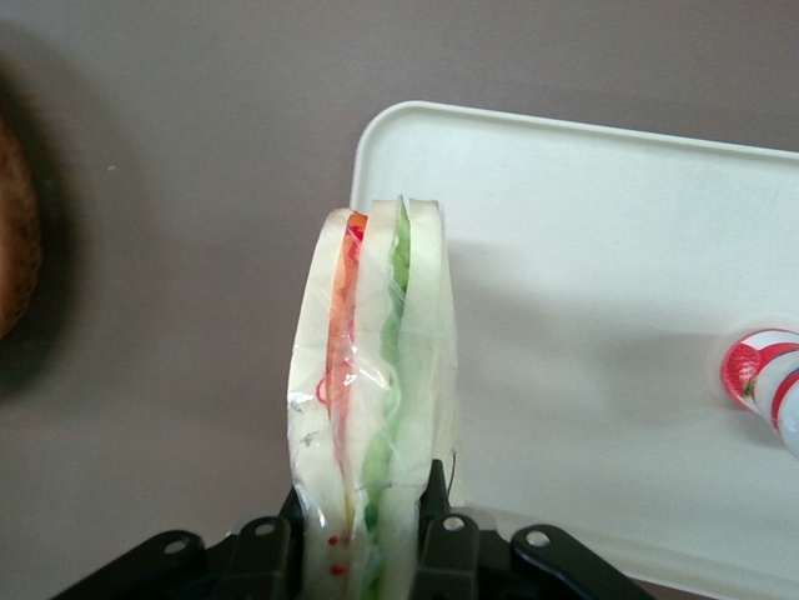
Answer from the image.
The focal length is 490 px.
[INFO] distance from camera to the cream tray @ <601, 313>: 28.5 cm
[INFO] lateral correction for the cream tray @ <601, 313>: right
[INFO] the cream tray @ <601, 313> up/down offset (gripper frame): up 2.8 cm
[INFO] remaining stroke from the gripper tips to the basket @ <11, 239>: 13.8 cm
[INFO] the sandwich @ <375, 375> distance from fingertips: 4.5 cm
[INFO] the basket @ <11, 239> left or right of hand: left
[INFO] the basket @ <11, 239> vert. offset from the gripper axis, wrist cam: up 7.1 cm
